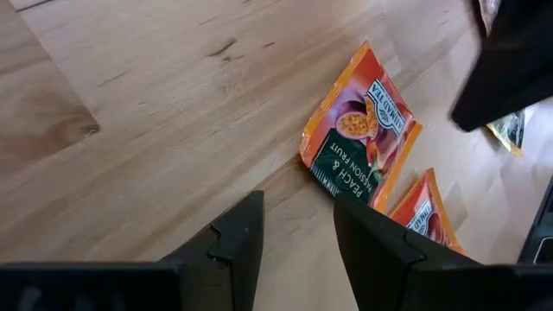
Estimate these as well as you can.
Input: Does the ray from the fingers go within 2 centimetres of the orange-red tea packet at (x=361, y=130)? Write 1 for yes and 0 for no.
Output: 0
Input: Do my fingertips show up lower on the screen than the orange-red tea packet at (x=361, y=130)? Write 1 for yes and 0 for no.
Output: 1
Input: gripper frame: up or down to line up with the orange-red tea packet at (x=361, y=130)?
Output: up
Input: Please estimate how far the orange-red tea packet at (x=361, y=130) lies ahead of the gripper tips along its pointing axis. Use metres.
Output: 0.036 metres
